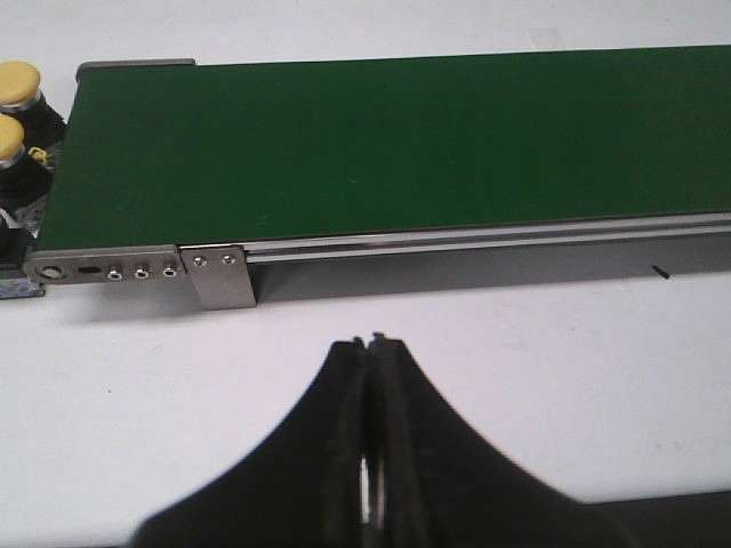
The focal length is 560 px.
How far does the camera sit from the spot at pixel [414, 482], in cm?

approximately 7.0 centimetres

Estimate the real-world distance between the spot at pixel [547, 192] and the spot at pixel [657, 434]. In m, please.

approximately 0.155 metres

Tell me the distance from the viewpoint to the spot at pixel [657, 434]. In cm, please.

approximately 33.0 centimetres

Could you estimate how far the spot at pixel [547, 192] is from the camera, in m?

approximately 0.337 metres

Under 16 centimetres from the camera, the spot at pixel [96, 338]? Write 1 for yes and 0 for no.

0

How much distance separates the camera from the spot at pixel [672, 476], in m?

approximately 0.317 metres

